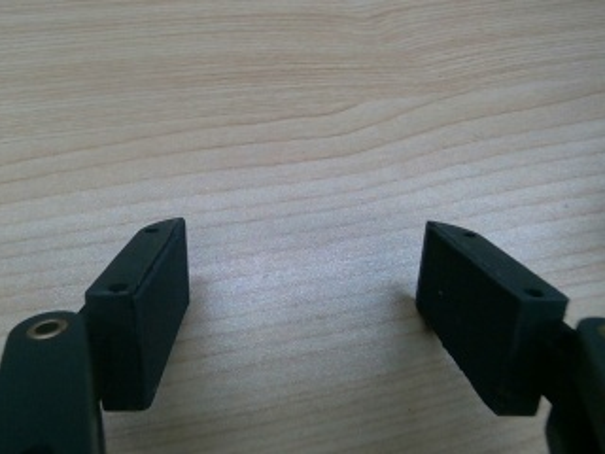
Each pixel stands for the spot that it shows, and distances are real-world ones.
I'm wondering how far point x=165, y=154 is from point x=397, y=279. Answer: My estimate is 3.2 inches.
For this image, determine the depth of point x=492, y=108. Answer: About 6.0 inches from the camera.
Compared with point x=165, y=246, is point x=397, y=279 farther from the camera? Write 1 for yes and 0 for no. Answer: 1
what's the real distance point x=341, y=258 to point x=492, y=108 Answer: About 3.3 inches, straight-line.
